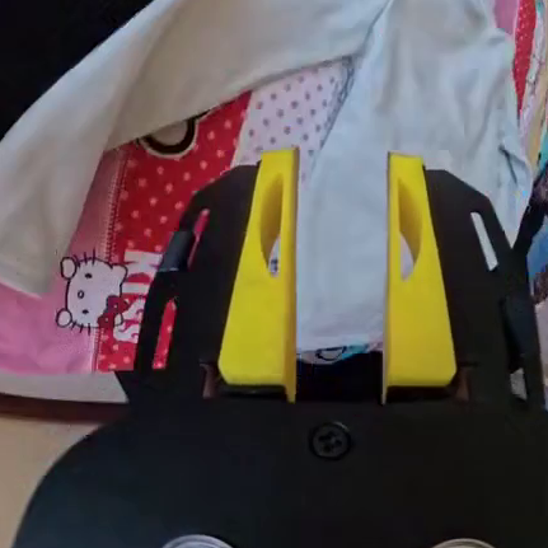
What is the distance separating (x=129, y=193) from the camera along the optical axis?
1.051 feet

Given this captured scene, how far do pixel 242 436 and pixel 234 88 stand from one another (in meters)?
0.32

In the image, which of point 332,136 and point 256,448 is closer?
point 256,448

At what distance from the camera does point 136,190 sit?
0.32m

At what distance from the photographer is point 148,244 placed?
1.141ft

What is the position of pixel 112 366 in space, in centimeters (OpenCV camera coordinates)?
(-18.2, 11.2, 39.8)

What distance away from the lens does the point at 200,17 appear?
0.24 m

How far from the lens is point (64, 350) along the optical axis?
1.173ft

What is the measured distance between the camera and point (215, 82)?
29.1 centimetres

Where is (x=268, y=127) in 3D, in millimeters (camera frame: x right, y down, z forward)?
(-8, -151, 357)

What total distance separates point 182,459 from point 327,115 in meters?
0.40

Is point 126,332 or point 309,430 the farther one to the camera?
point 126,332

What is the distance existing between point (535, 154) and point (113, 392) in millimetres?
1501

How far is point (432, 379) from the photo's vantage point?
67 millimetres

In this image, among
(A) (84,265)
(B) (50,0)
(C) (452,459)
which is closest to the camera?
(C) (452,459)

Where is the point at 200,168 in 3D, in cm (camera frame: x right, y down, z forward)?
(-7.4, -9.9, 34.2)

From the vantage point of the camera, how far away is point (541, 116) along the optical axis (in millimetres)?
670

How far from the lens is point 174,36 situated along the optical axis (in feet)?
0.78

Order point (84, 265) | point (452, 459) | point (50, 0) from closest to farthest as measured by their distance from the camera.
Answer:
point (452, 459)
point (50, 0)
point (84, 265)

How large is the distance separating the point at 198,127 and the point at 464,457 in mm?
338

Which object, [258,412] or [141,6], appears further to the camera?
[141,6]

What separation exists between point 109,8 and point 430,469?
28.0cm

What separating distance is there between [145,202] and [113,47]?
0.16 metres
